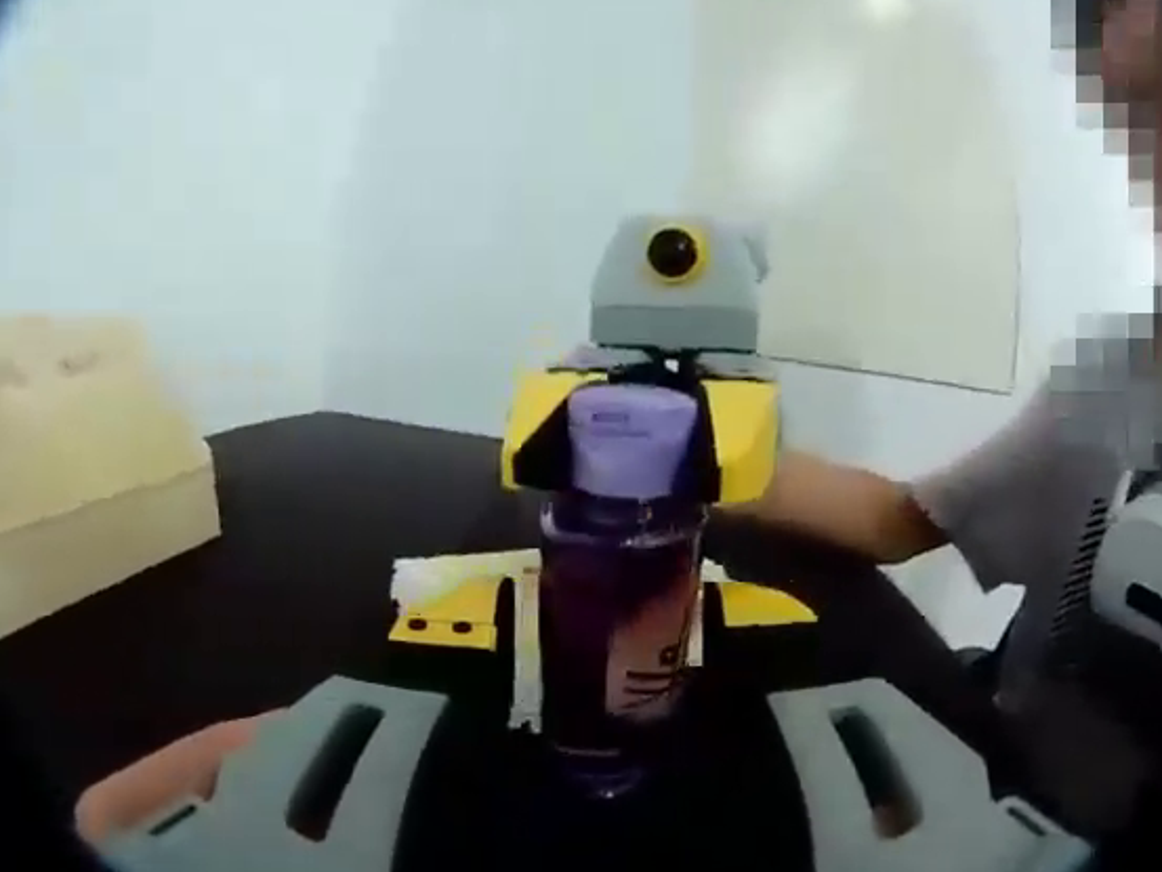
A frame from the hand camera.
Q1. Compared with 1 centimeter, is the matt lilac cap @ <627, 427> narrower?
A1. no

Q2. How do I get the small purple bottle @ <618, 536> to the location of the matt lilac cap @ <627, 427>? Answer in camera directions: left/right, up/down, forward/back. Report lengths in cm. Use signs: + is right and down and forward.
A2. [0.1, -2.0, 0.2]

